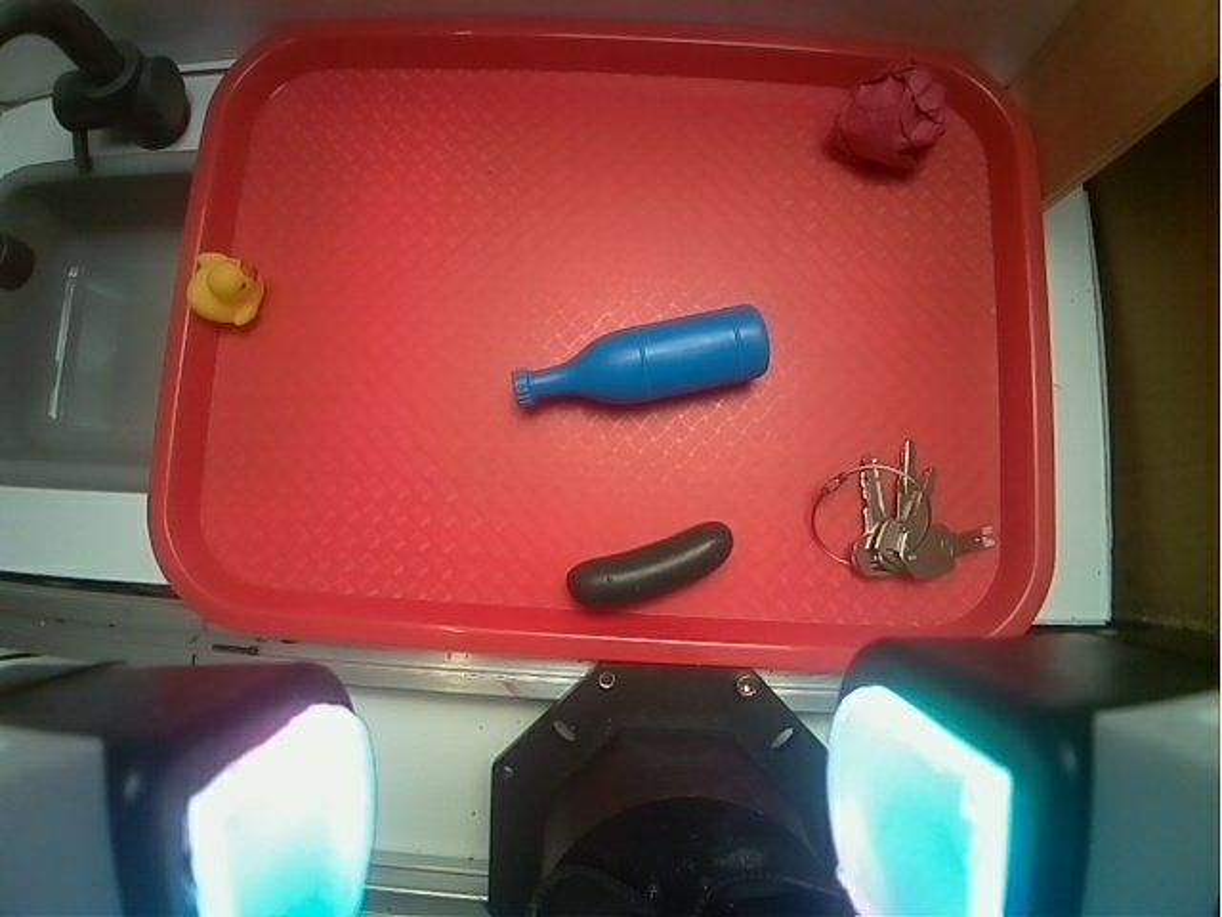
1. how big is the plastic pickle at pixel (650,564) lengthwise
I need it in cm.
Around 7.3 centimeters.
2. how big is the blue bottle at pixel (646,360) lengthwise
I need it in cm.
Around 11.6 centimeters.
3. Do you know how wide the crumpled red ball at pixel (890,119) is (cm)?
Around 5.1 centimeters.
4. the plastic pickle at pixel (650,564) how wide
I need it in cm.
Around 2.1 centimeters.
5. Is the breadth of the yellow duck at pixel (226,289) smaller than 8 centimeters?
Yes.
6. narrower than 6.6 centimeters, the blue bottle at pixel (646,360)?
Yes.
